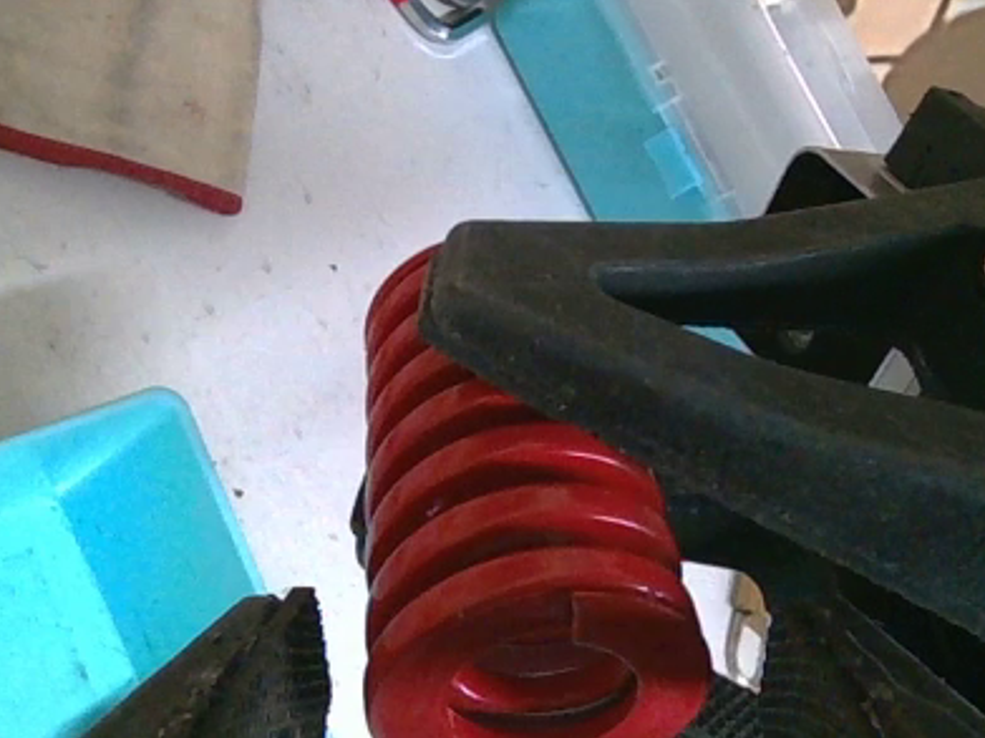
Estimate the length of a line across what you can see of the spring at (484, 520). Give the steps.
Real size ≈ 2.7 cm
Opposite edges: (366, 520), (663, 520)
Size in the image = 663 - 366 = 297 px
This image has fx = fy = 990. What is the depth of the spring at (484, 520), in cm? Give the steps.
Depth = focal length × real size / size in the image = 990 × 2.7 / 297 = 9.0 cm
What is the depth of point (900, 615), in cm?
11.7
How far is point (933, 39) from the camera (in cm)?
53.0
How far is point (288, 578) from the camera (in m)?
0.325
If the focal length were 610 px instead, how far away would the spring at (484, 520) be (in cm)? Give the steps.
Depth = focal length × real size / size in the image = 610 × 2.7 / 297 = 5.5 cm
